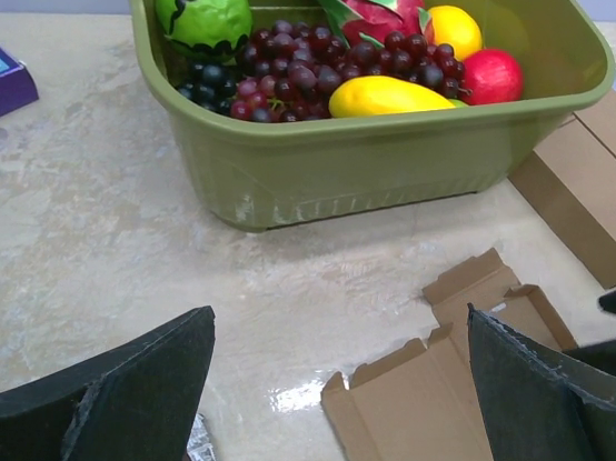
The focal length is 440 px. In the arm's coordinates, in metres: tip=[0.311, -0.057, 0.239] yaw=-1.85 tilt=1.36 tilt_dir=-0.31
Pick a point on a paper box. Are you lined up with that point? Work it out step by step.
Paper box: at (596, 208)
Spot straight below the gripper: (294, 416)
Error right in the image ≈ 0.293 m
Error up in the image ≈ 0.205 m
Image right, in the arm's axes = (cos(yaw), sin(yaw)) = (cos(-1.85), sin(-1.85)) = (-0.276, -0.961)
Image up, in the arm's axes = (-sin(yaw), cos(yaw)) = (0.961, -0.276)
Move = error right · image right + error up · image up = 0.293 · (-0.276, -0.961) + 0.205 · (0.961, -0.276) = (0.116, -0.338) m
Target = tip + move = (0.311, -0.057) + (0.116, -0.338) = (0.427, -0.395) m
Distance to move = √(0.116² + (-0.338)²) = 0.357 m
Lined up (within 0.02 m)? 0.357 ≥ 0.02, so no
